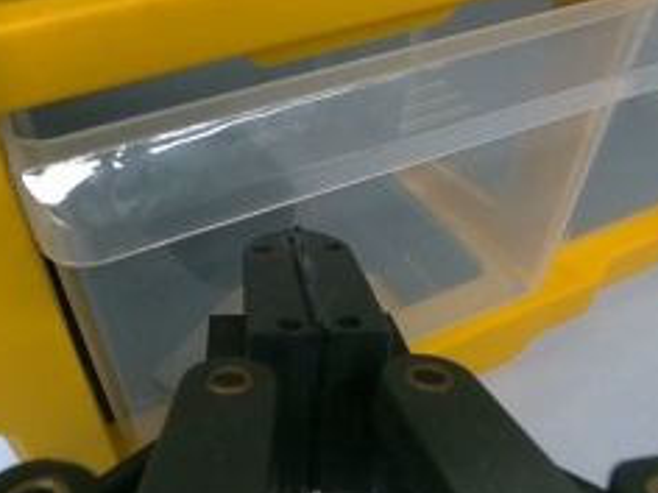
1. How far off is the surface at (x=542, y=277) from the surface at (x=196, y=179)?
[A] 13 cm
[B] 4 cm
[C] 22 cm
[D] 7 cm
A
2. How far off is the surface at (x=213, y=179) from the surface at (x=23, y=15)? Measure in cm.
3 cm.
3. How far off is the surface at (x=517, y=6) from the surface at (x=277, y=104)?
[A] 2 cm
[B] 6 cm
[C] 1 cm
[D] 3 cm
B
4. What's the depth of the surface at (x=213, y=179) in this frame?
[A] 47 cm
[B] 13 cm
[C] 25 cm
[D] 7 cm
D
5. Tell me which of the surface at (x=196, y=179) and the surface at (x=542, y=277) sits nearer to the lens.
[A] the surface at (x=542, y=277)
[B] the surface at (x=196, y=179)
B
